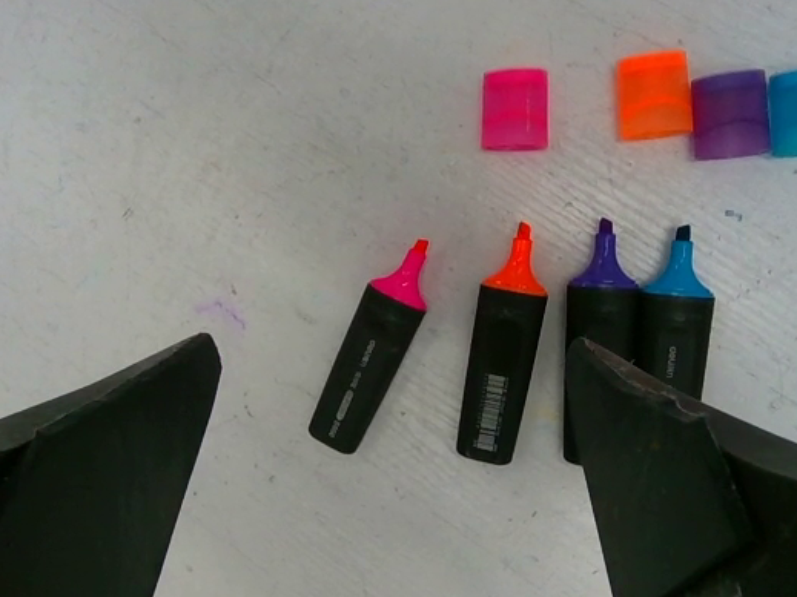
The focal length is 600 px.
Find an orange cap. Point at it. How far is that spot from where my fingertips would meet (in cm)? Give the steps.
Where the fingertips would meet: pixel (389, 353), depth ≈ 14.9 cm
Orange cap: pixel (651, 82), depth ≈ 22.7 cm
Ahead = object depth - fingertip depth = 22.7 - 14.9 = 7.8 cm
Right of the fingertips ≈ 9.6 cm
Down from the fingertips ≈ -9.4 cm
Distance = sqrt(ahead^2 + right^2 + down^2) = sqrt(7.8^2 + 9.6^2 + (-9.4)^2) = 15.5 cm
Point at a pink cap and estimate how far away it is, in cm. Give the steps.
Pixel: (515, 92)
Opposite edges: (515, 69), (515, 149)
Apparent size = 149 - 69 = 80 px
Actual size ≈ 3.1 cm
Distance = focal length * actual size / apparent size = 600 * 3.1 / 80 = 23.2 cm
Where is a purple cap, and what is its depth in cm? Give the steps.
Pixel: (730, 108)
Opposite edges: (727, 74), (732, 157)
Apparent size = sqrt((732 - 727)^2 + (157 - 74)^2) = 83 px
Actual size ≈ 3.1 cm
Distance = focal length * actual size / apparent size = 600 * 3.1 / 83 = 22.4 cm
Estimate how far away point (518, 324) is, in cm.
24.0
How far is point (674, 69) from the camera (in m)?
0.23
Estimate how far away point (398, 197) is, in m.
0.26
